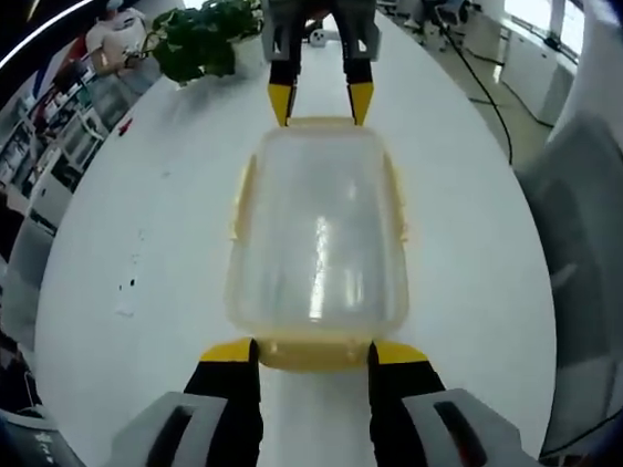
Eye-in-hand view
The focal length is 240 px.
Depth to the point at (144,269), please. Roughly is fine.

0.28 meters

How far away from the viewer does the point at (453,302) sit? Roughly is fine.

0.20 meters

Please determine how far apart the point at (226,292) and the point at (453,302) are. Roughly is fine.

0.25 meters

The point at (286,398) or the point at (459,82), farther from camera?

the point at (459,82)

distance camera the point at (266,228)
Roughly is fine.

0.22 meters

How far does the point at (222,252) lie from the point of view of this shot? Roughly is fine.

0.27 meters

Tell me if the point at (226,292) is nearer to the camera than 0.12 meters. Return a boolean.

false

